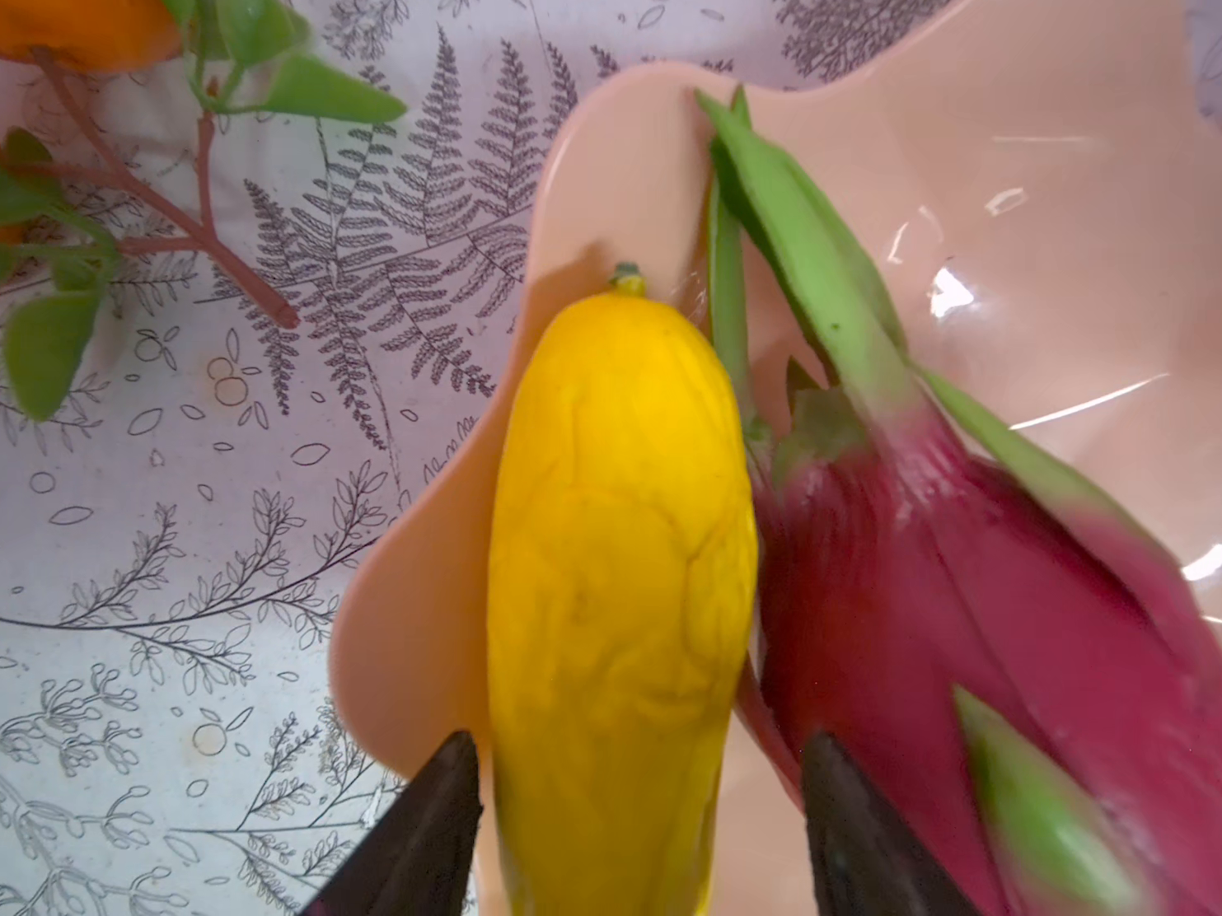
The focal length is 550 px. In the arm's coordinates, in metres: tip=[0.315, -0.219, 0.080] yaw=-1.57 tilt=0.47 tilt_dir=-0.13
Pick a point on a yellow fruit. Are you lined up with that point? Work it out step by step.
Yellow fruit: at (620, 595)
Going straight down, the gripper lands at: (641, 762)
Offset right in the picture ≈ -0.004 m
Offset up in the picture ≈ 0.030 m
Picture right, in the arm's axes = (cos(yaw), sin(yaw)) = (cos(-1.57), sin(-1.57)) = (0.001, -1.000)
Picture up, in the arm's axes = (-sin(yaw), cos(yaw)) = (1.000, 0.001)
Move = offset right * picture right + offset up * picture up = -0.004 * (0.001, -1.000) + 0.030 * (1.000, 0.001) = (0.030, 0.004) m
Goal = tip + move = (0.315, -0.219) + (0.030, 0.004) = (0.345, -0.215) m
Distance to move = sqrt(0.030^2 + 0.004^2) = 0.030 m
Lined up (within 0.02 m)? 0.030 >= 0.02, so no
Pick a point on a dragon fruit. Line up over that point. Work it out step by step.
Dragon fruit: at (988, 633)
Going straight down, the gripper lands at: (641, 762)
Offset right in the picture ≈ 0.056 m
Offset up in the picture ≈ 0.021 m
Picture right, in the arm's axes = (cos(yaw), sin(yaw)) = (cos(-1.57), sin(-1.57)) = (0.001, -1.000)
Picture up, in the arm's axes = (-sin(yaw), cos(yaw)) = (1.000, 0.001)
Move = offset right * picture right + offset up * picture up = 0.056 * (0.001, -1.000) + 0.021 * (1.000, 0.001) = (0.021, -0.056) m
Goal = tip + move = (0.315, -0.219) + (0.021, -0.056) = (0.336, -0.275) m
Distance to move = sqrt(0.021^2 + (-0.056)^2) = 0.060 m
Lined up before moving (within 0.02 m)? 0.060 >= 0.02, so no
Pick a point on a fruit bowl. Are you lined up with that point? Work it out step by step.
Fruit bowl: at (1186, 296)
Going straight down, the gripper lands at: (641, 762)
Offset right in the picture ≈ 0.126 m
Offset up in the picture ≈ 0.082 m
Picture right, in the arm's axes = (cos(yaw), sin(yaw)) = (cos(-1.57), sin(-1.57)) = (0.001, -1.000)
Picture up, in the arm's axes = (-sin(yaw), cos(yaw)) = (1.000, 0.001)
Move = offset right * picture right + offset up * picture up = 0.126 * (0.001, -1.000) + 0.082 * (1.000, 0.001) = (0.082, -0.126) m
Goal = tip + move = (0.315, -0.219) + (0.082, -0.126) = (0.397, -0.345) m
Distance to move = sqrt(0.082^2 + (-0.126)^2) = 0.150 m
Lined up (within 0.02 m)? 0.150 >= 0.02, so no
